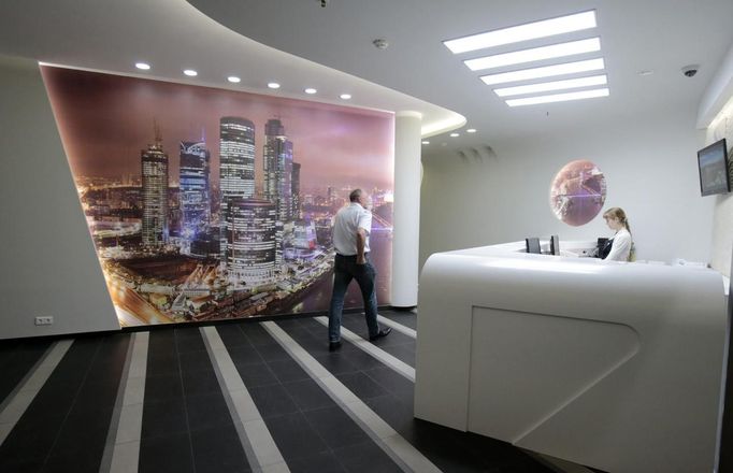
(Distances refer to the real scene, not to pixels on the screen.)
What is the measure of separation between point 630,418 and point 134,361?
165 inches

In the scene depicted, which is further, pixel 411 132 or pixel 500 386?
pixel 411 132

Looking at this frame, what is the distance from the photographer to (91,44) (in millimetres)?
3814

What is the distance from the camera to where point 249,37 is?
129 inches

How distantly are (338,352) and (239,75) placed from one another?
11.1ft

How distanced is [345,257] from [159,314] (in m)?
2.55

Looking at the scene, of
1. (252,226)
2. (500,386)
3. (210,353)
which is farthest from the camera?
(252,226)

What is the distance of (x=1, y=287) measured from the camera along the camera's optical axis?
4.38 m

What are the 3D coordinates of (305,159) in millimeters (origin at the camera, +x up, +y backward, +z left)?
(1117, -5852, 883)

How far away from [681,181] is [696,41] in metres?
3.57

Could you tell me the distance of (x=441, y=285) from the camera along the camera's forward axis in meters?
2.80

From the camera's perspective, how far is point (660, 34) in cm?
311

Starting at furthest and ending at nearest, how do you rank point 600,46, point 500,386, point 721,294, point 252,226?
point 252,226
point 600,46
point 500,386
point 721,294

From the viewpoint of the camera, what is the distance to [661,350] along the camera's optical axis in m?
2.15

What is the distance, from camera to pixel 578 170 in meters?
7.59

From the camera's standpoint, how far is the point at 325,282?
607cm

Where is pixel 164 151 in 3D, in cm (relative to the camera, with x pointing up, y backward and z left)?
(107, -503, 252)

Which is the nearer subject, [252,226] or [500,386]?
[500,386]

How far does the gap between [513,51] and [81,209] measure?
16.0 ft

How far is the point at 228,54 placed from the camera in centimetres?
407

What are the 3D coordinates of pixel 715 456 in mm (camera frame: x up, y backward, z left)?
(-1184, -2168, -1879)

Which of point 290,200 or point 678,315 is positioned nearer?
point 678,315

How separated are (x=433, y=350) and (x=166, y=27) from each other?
3455 millimetres
